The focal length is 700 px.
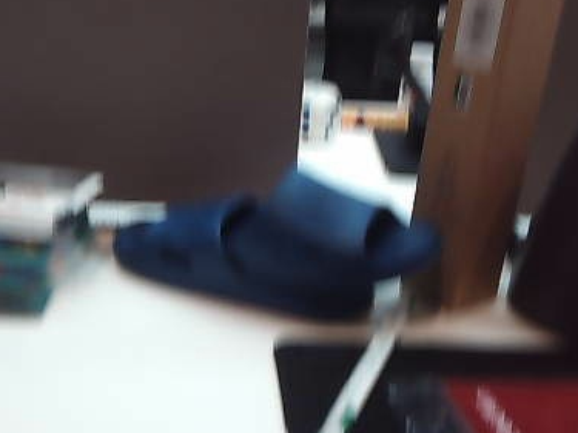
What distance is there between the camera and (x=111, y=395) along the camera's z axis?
19.77 inches

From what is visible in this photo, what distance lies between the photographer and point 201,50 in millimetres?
743

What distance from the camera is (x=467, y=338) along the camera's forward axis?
0.629 metres

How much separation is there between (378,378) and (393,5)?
8.167ft

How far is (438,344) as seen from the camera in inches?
23.70

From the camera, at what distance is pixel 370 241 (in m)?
0.623

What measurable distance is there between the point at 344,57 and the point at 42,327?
8.410 feet

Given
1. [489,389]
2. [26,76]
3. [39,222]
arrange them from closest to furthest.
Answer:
[489,389], [39,222], [26,76]

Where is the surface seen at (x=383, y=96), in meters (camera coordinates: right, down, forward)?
(0.383, -0.493, 2.941)

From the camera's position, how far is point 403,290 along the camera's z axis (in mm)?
689

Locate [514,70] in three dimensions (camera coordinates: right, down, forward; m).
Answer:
(0.186, -0.121, 0.607)

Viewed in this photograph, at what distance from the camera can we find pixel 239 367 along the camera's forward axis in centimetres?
55.0

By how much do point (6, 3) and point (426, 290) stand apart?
508 mm

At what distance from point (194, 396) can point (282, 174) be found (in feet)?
1.162

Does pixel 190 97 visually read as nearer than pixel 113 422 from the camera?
No

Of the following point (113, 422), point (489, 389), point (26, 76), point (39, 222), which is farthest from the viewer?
point (26, 76)

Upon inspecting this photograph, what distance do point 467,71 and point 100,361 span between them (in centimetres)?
39.0

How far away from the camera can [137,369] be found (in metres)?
0.538

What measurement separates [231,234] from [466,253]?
21.4cm

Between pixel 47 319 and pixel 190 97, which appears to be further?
pixel 190 97

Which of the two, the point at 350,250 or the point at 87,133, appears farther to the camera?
the point at 87,133

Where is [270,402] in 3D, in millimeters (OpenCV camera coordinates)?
(-14, 137, 512)

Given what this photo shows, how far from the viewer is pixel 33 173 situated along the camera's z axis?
2.293 ft
